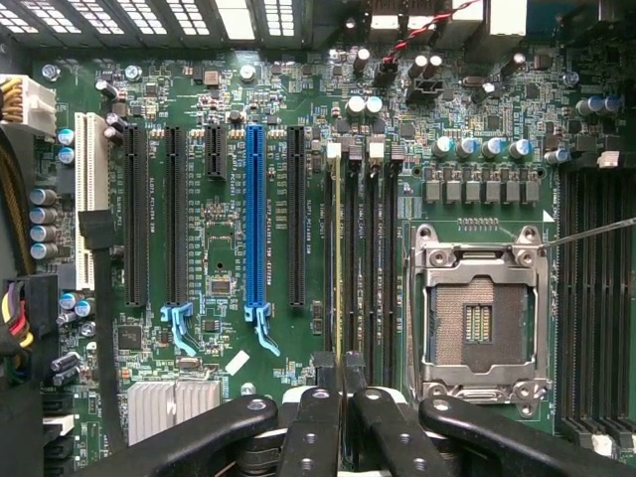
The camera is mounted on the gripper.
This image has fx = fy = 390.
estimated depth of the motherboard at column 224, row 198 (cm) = 20.2
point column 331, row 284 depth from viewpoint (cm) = 20.3
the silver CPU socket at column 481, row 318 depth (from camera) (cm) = 20.5
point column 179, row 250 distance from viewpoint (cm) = 19.8
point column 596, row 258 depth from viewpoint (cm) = 20.7
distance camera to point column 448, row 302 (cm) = 20.3
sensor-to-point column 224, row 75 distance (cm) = 20.1
